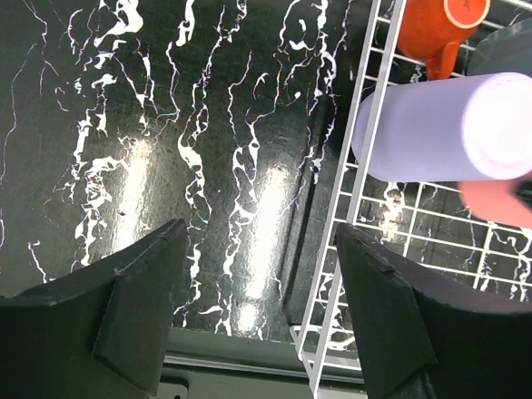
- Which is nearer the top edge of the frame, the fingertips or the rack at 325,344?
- The fingertips are nearer the top of the frame than the rack at 325,344.
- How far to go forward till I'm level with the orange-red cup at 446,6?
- 18.8 cm or so.
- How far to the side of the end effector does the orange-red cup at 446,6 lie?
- 13.4 cm to the right or so.
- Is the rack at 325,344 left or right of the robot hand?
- I'd say right.
